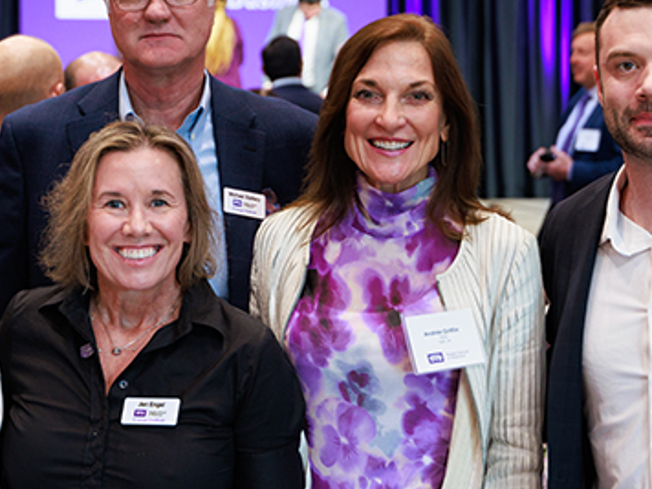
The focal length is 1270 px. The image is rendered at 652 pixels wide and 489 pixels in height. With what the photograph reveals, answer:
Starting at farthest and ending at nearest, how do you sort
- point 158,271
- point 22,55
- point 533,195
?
point 533,195 > point 22,55 > point 158,271

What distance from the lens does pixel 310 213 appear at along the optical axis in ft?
7.83

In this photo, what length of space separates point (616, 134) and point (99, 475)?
1059 millimetres

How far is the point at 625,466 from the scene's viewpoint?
2188 mm

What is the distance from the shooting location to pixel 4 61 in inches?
174

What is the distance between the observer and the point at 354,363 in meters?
2.24

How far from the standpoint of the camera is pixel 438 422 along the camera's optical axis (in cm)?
225

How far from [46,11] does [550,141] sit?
4451mm

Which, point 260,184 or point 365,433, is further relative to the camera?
point 260,184

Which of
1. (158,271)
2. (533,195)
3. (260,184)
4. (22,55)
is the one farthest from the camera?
(533,195)

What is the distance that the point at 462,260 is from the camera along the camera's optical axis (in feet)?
7.45

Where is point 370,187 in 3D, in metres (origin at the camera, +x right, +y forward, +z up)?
(0.08, 2.36, 0.10)

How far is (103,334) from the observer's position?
2.18 m

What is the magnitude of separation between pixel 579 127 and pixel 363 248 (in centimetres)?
434

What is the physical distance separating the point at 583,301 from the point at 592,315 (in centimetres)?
3

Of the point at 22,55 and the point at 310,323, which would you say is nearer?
the point at 310,323

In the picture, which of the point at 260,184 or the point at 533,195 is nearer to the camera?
the point at 260,184

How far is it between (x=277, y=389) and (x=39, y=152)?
0.83 meters

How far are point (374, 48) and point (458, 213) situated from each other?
334mm

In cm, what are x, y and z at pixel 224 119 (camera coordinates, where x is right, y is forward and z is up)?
(-22, 270, 26)

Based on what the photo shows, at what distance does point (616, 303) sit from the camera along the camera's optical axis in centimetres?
224

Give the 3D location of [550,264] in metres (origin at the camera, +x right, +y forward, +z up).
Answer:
(0.42, 2.43, -0.04)

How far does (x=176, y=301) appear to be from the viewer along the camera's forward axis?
221 centimetres
